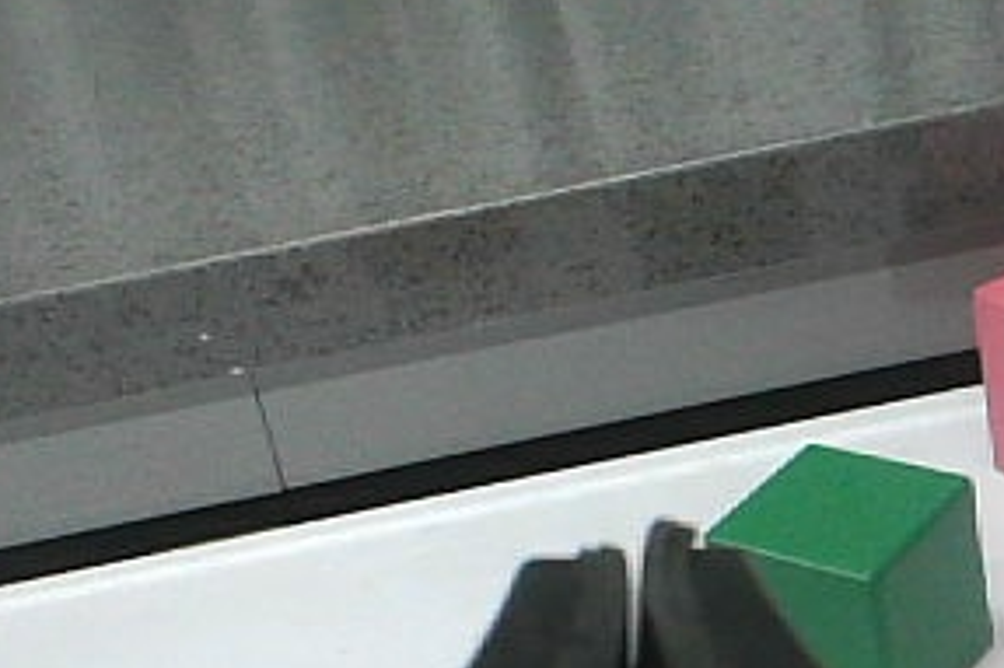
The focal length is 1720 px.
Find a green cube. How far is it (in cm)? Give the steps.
Pixel: (862, 547)
Edges: (793, 460), (974, 664)
Size in the image = sqrt((974 - 793)^2 + (664 - 460)^2) = 273 px
True size ≈ 6.5 cm
Distance from the camera = focal length * true size / size in the image = 1720 * 6.5 / 273 = 41.0 cm
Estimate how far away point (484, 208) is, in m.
0.517
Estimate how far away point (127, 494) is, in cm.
55.1
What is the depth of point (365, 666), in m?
0.473
